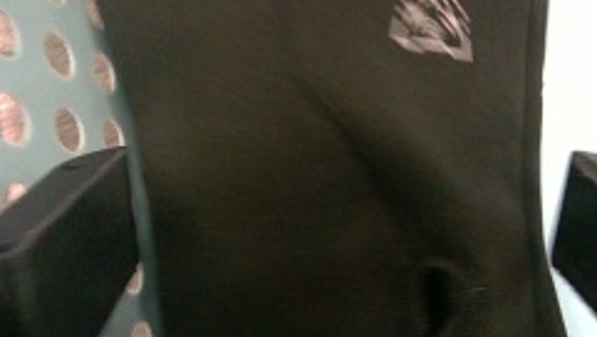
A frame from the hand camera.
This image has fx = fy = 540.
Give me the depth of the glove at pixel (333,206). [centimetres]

9.3 cm.

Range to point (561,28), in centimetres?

12.2 cm.

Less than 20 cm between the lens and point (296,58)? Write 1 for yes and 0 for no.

1

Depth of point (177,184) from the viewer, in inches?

3.8 in.

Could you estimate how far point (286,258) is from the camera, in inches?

3.7 in.

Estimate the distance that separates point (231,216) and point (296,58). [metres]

0.030 m.

